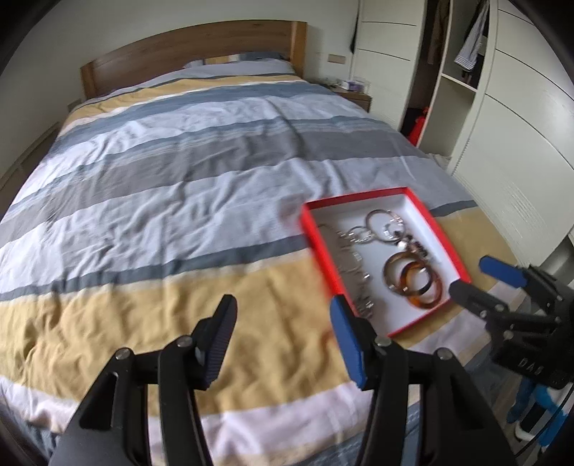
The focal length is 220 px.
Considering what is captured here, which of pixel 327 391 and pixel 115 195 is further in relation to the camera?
pixel 115 195

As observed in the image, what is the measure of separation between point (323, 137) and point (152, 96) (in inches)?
43.68

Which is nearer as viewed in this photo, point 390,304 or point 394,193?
point 390,304

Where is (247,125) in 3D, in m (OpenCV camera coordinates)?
(-0.103, -0.322, 0.547)

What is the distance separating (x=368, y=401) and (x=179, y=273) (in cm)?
27.3

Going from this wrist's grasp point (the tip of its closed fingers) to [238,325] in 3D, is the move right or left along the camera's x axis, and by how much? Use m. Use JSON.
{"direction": "left", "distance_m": 0.051}

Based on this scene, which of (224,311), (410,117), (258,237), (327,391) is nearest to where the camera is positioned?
(224,311)

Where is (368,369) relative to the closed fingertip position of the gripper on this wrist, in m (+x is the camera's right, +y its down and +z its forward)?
(0.030, 0.011, -0.065)

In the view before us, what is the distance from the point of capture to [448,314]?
0.23 m

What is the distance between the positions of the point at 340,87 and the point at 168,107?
142.2 cm

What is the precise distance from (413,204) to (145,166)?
57.2cm

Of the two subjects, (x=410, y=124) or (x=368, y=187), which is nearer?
(x=368, y=187)

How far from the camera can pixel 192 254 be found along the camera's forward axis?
0.28m

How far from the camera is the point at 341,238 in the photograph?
1.035 feet

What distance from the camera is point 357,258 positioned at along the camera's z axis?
0.30 m

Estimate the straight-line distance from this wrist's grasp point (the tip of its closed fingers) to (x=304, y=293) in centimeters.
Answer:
13.2

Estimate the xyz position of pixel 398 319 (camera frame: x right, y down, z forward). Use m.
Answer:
(0.147, 0.101, 0.244)

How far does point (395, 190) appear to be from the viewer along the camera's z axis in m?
0.34

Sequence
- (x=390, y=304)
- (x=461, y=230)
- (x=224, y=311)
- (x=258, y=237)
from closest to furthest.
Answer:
(x=224, y=311), (x=390, y=304), (x=258, y=237), (x=461, y=230)

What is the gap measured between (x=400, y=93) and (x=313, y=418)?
1.72m

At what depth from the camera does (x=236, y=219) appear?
1.062ft

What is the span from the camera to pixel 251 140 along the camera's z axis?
483 mm

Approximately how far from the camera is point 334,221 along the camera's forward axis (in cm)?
33.2

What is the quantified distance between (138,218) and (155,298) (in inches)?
6.49

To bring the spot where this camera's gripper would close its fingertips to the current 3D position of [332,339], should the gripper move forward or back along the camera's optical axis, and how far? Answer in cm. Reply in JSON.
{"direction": "forward", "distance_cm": 9.4}

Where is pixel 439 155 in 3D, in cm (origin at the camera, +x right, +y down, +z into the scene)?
(117.8, -65.6, 127.1)

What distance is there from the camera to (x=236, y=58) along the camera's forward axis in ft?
3.81
